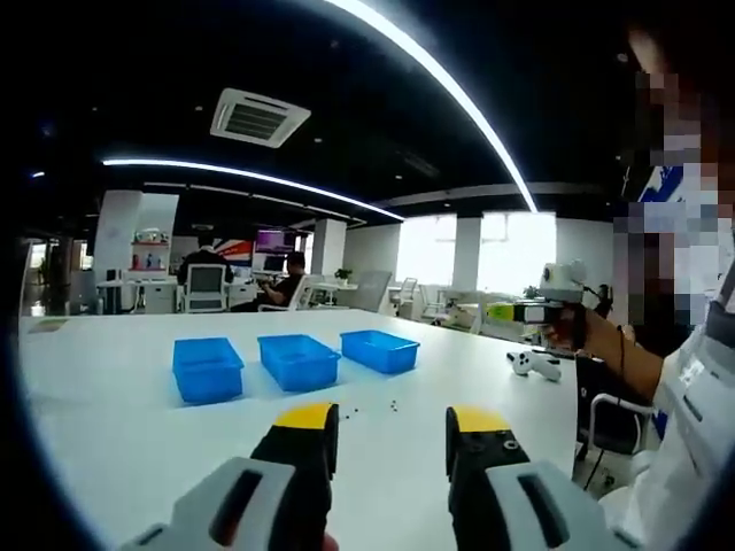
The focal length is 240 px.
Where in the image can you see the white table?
(103, 425)

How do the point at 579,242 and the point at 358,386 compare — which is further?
the point at 579,242

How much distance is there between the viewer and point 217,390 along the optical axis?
0.288 m

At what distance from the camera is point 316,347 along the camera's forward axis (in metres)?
0.499

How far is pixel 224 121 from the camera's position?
4.996 ft

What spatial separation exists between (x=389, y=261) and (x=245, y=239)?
3450 mm

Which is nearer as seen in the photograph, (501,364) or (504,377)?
(504,377)

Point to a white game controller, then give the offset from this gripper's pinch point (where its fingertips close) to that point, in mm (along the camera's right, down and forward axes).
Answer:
(534,364), offset (362, 113, 373)

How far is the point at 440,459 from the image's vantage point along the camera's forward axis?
0.235 metres

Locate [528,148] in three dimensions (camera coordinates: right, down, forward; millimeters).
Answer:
(1795, -1878, 2261)

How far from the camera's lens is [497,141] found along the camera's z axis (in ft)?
6.570

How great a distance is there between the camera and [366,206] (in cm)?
469.0

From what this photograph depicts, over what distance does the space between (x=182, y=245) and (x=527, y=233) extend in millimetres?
7166

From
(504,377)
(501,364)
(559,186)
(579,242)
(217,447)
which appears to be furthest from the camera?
(579,242)

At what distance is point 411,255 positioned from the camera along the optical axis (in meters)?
5.279

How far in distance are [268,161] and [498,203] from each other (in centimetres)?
412.9

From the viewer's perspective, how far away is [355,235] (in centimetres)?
598.6

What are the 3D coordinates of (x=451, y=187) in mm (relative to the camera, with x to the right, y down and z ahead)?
(1177, -1979, 3974)

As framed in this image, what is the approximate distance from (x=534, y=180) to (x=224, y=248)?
6253mm
